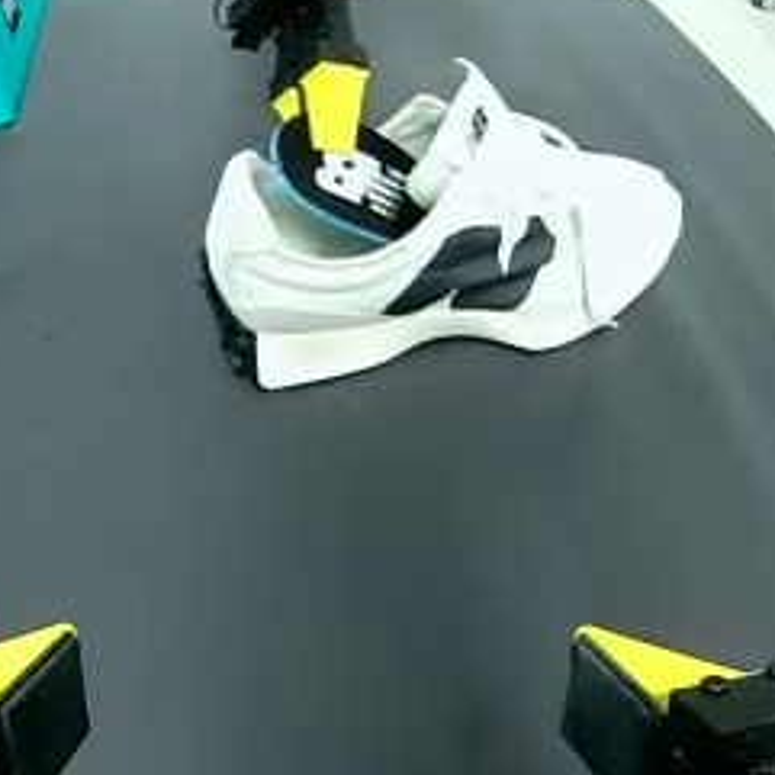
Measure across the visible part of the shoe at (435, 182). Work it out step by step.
Physical size ≈ 13.0 cm
Opposite edges: (423, 97), (457, 336)
Size in the image = √((457 - 423)² + (336 - 97)²) = 241 px
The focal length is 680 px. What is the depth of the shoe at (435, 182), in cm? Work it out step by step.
Distance from the camera = focal length · physical size / size in the image = 680 · 13.0 / 241 = 36.7 cm
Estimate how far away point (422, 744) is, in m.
0.27
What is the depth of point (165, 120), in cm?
49.9
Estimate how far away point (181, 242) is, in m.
0.43
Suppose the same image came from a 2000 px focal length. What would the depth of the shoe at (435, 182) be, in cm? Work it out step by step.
Distance from the camera = focal length · physical size / size in the image = 2000 · 13.0 / 241 = 107.9 cm
